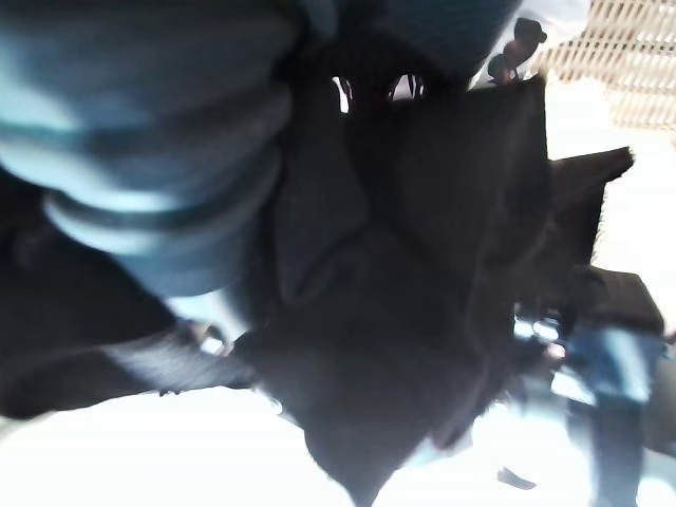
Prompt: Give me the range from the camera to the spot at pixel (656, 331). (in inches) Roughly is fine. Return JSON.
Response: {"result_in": 5}

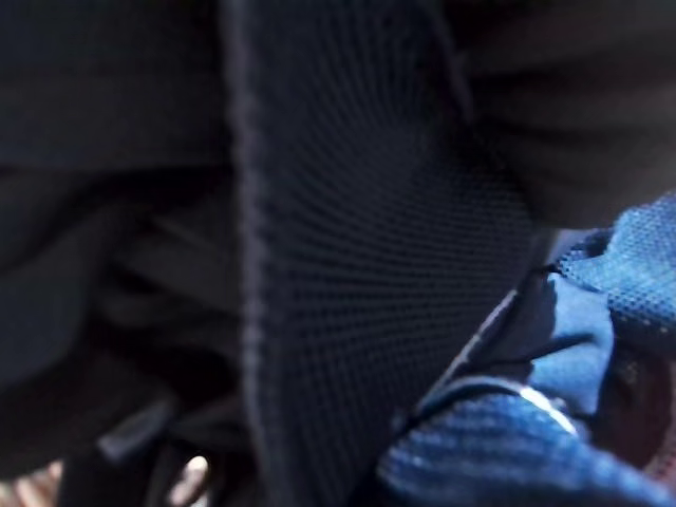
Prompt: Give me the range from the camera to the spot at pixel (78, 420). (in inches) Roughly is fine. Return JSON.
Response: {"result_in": 3}

